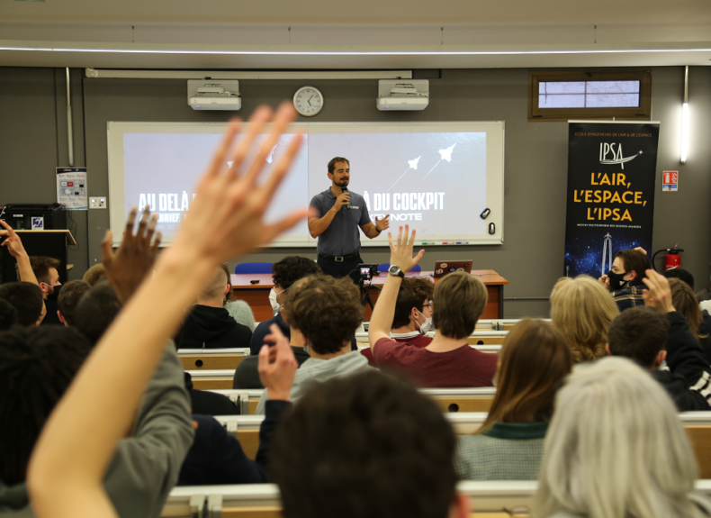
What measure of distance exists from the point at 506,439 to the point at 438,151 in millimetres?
6057

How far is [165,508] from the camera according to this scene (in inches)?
44.7

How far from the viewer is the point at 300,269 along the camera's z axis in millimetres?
3227

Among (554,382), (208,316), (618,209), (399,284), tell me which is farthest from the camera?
(618,209)

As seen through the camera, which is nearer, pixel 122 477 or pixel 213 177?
pixel 213 177

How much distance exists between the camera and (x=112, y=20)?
5.60 metres

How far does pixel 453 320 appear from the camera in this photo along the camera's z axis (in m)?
2.17

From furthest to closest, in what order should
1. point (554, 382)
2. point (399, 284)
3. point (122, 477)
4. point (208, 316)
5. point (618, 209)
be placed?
point (618, 209) → point (208, 316) → point (399, 284) → point (554, 382) → point (122, 477)

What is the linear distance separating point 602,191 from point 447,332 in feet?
18.2

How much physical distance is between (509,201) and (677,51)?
7.96 feet

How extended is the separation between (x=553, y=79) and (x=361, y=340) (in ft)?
17.5

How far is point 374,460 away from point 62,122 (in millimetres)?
7613

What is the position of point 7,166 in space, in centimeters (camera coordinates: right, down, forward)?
(-432, -115, 696)

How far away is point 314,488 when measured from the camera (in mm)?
489

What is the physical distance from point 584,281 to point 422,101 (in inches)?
190

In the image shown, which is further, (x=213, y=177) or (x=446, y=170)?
(x=446, y=170)

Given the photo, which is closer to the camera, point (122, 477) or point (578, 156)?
point (122, 477)

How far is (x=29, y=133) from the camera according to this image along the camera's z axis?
693cm

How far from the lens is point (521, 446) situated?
1329 millimetres

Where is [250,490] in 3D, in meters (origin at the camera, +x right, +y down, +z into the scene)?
(-0.22, 0.48, 1.16)

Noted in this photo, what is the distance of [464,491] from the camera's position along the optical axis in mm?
1158

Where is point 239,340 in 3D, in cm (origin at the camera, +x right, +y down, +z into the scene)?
(-60, 42, 293)

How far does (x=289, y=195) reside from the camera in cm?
708
